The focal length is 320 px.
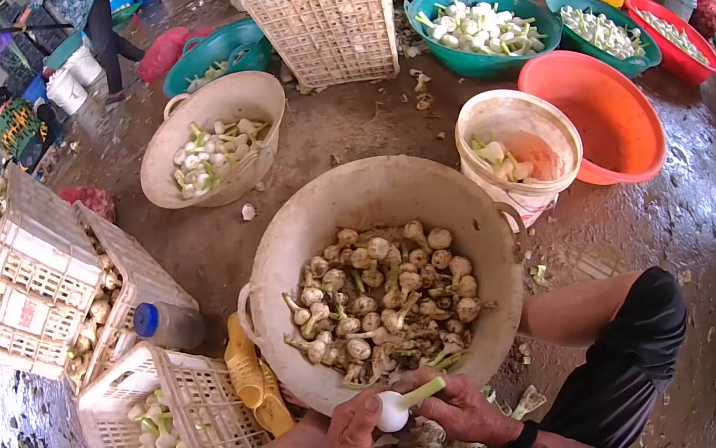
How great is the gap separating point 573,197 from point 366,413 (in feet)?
2.60

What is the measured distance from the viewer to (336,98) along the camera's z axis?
1053 mm

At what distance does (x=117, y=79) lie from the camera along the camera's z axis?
5.086ft

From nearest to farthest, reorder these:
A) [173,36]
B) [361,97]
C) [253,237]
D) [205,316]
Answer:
[205,316]
[253,237]
[361,97]
[173,36]

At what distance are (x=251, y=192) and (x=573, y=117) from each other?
3.487ft

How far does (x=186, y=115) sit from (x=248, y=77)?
0.28m

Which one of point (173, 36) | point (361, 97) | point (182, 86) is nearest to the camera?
point (361, 97)

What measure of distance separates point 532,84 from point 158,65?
2.13 metres

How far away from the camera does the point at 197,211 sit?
0.96 meters

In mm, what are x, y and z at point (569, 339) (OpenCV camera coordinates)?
(329, 172, 399)

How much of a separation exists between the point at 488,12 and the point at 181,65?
136.5 centimetres

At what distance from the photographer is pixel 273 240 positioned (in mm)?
676

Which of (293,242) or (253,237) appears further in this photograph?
(253,237)

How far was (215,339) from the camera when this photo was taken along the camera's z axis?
78.8 cm

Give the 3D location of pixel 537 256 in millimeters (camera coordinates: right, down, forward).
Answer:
(442, 73, 705)

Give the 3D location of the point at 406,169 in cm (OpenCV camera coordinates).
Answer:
(10.6, -12.1, 69.8)

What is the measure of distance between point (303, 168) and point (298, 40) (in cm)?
40.0

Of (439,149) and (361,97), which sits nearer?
(439,149)

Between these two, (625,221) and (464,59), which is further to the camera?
(464,59)

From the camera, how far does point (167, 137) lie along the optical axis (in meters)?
1.01

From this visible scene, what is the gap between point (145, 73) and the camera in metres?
1.67

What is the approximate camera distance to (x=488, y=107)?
2.176 ft

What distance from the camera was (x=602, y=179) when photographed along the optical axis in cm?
64.8
